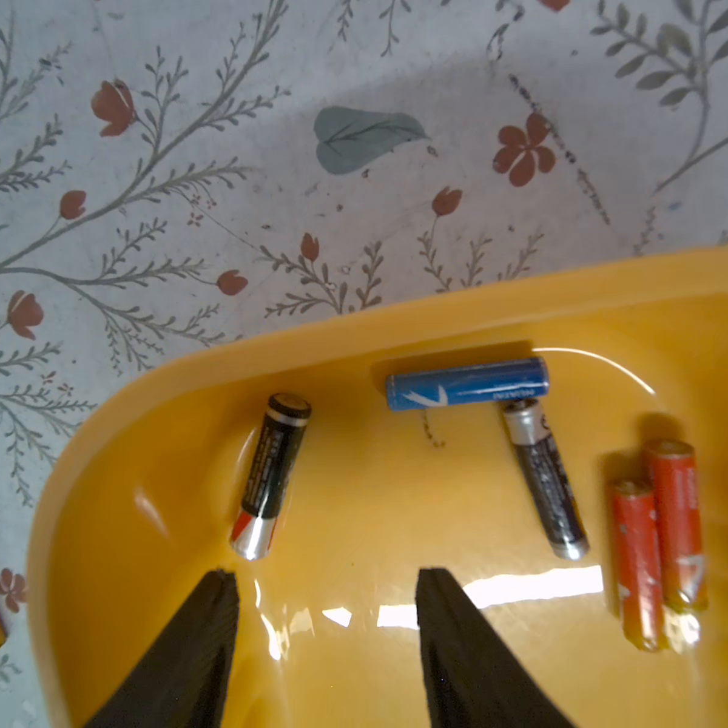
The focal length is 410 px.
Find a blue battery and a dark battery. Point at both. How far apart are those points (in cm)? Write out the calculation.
Blue battery: at (505, 380), depth ~ 11.1 cm
Dark battery: at (532, 441), depth ~ 11.0 cm
Difference in the image plane ~ 1.7 cm
Depth difference = 11.1 - 11.0 = 0.1 cm
Straight-line distance = sqrt(difference in the image plane**2 + depth difference**2) = sqrt(1.7**2 + 0.1**2) = 1.7 cm
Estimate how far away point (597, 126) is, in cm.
10.7
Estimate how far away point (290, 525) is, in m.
0.129
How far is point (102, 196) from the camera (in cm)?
13.6
